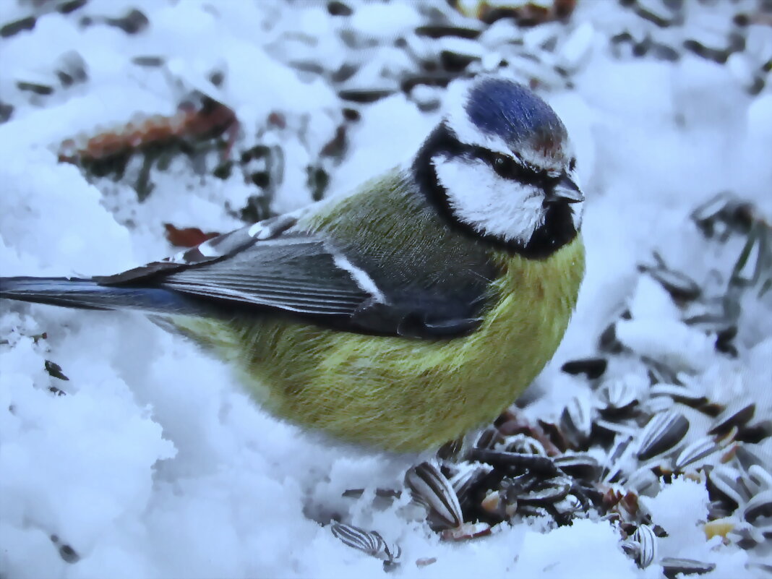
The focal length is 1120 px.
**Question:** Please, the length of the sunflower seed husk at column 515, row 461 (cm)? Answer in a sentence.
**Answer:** The real-world length of the sunflower seed husk at column 515, row 461 comes to approximately 1.4 centimeters.

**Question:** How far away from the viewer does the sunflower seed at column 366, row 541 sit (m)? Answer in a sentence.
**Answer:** The sunflower seed at column 366, row 541 appears at a camera distance of 0.163 meters.

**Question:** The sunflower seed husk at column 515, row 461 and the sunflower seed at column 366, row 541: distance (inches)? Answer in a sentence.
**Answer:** In the real scene, the sunflower seed husk at column 515, row 461 and the sunflower seed at column 366, row 541 are separated by 1.2 inches, point to point.

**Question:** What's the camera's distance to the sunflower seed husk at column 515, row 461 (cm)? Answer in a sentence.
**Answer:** The sunflower seed husk at column 515, row 461 appears at a camera distance of 17.9 centimeters.

